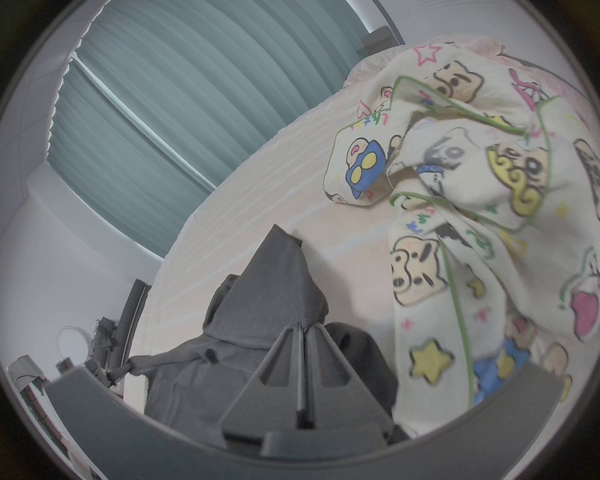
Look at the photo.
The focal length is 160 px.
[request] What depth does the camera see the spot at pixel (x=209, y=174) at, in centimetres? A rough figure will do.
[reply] 127 cm
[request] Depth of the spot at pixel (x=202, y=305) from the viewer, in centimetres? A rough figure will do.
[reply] 25 cm
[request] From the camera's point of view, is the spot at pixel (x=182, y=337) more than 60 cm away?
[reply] nope
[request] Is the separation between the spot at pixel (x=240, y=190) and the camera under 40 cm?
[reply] nope
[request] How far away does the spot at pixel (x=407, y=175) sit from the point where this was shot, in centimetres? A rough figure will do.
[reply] 10 cm
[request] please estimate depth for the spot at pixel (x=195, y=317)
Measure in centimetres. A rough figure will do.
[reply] 25 cm
